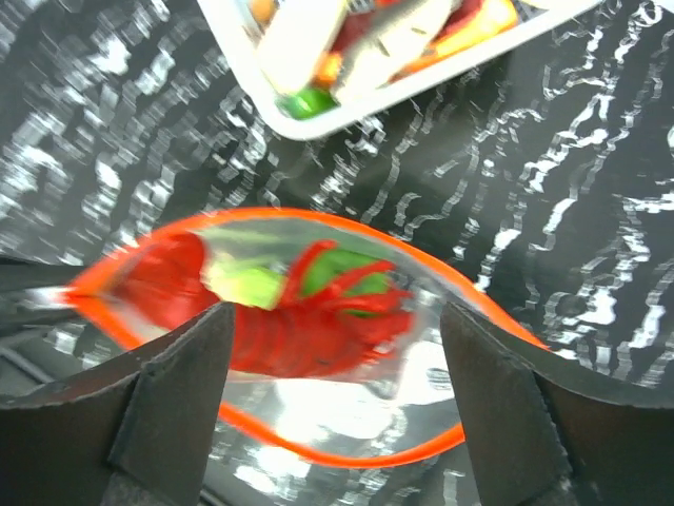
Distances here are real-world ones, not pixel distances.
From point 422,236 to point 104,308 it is 33.3 cm.
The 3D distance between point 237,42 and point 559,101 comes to 35.7 cm.
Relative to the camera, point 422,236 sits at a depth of 44.3 cm.
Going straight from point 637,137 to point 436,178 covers 23.7 cm.
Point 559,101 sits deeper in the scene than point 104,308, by 29.5 cm.
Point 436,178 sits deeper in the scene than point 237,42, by 9.7 cm.
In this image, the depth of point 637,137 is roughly 46.2 cm.
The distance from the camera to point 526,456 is 8.4 cm.
